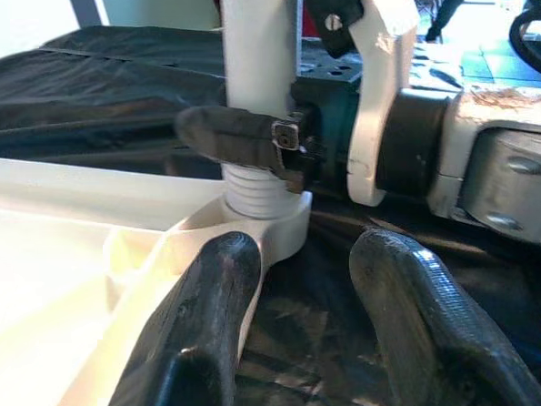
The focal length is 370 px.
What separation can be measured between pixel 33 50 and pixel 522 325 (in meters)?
0.649

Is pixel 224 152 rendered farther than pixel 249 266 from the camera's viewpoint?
Yes

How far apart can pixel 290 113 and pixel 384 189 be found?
4.9 cm

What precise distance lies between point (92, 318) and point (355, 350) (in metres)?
0.110

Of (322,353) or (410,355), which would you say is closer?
(410,355)

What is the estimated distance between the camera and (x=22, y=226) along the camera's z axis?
18.4 cm

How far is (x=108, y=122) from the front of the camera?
31.6 centimetres

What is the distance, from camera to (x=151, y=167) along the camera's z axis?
26.3cm

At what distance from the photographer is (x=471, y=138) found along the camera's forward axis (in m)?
0.117

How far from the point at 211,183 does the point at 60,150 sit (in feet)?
0.567

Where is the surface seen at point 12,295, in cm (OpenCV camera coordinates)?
(-11.5, 4.1, 16.3)

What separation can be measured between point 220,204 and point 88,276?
0.229 feet

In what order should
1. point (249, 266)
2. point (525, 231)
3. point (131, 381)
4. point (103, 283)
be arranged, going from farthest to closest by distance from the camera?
point (103, 283) > point (525, 231) > point (249, 266) > point (131, 381)

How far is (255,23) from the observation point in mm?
136

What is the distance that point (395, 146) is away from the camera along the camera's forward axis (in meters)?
0.127

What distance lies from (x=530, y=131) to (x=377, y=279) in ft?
0.235

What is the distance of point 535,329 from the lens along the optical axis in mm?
158

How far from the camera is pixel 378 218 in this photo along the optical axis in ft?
0.692

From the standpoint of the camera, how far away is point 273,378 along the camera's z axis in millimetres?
145

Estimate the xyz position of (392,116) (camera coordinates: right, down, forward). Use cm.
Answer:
(4.3, -3.0, 12.8)

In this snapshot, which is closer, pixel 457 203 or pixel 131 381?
pixel 131 381

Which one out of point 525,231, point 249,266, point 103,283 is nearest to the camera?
point 249,266

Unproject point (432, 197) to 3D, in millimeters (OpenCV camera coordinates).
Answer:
(60, -2, 134)
